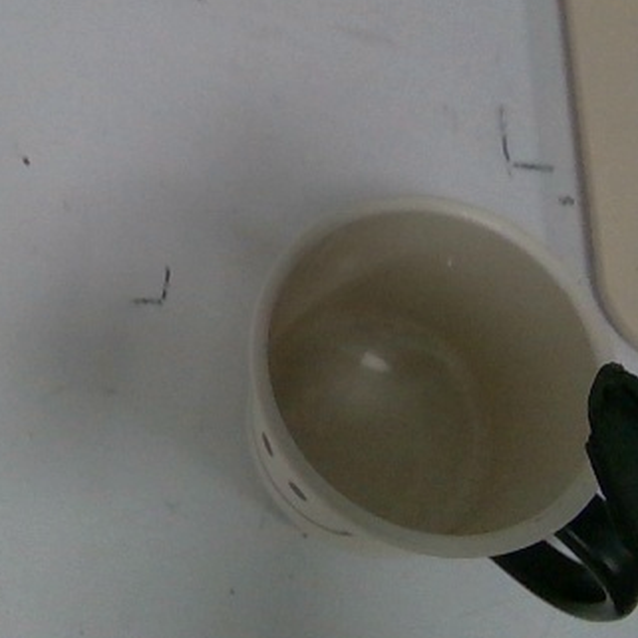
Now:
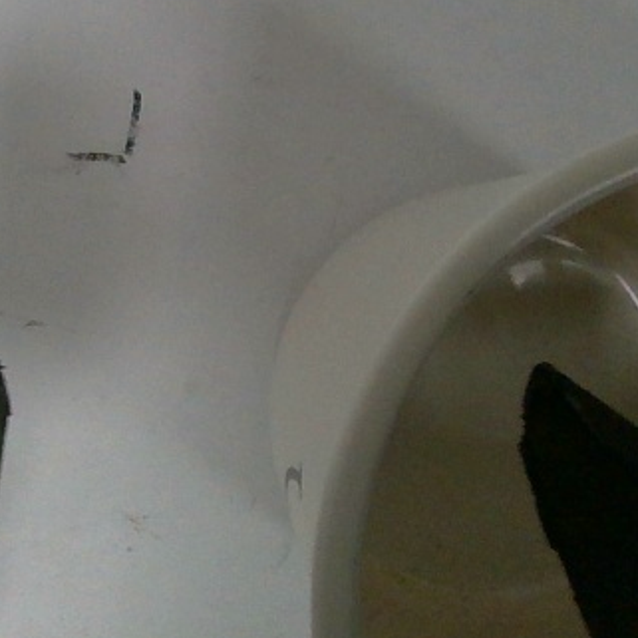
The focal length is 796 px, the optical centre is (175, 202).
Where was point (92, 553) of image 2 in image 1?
[146, 526]
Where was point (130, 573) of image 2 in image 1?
[169, 539]
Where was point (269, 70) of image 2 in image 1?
[236, 256]
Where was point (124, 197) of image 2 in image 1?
[161, 322]
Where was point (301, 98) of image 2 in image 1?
[254, 270]
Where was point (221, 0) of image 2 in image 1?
[209, 223]
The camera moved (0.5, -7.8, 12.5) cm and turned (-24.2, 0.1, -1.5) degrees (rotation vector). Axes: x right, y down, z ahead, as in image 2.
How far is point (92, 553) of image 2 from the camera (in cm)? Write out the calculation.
Match in image 1: (146, 526)
Lens distortion: small
With the camera's turn undone = (146, 526) rotated by (24.2, -0.1, 1.5) degrees = (143, 173)
Shift in y = 173 - 553 = -380 px
Pixels from centre = 173 - 202 = -29 px
Depth = (focal length * move down - pixels from centre * move ahead) / shift = (796 * (-7.8) - (-29) * 12.5) / (-380) = (-6208.8 - (-362.5)) / (-380) = -5846.3 / (-380) = 15.4 cm
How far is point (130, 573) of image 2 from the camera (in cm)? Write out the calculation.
Match in image 1: (169, 539)
Lens distortion: small
With the camera's turn undone = (169, 539) rotated by (24.2, -0.1, 1.5) degrees = (164, 184)
Shift in y = 184 - 573 = -389 px
Pixels from centre = 184 - 202 = -18 px
Depth = (focal length * move down - pixels from centre * move ahead) / shift = (796 * (-7.8) - (-18) * 12.5) / (-389) = (-6208.8 - (-225)) / (-389) = -5983.8 / (-389) = 15.4 cm
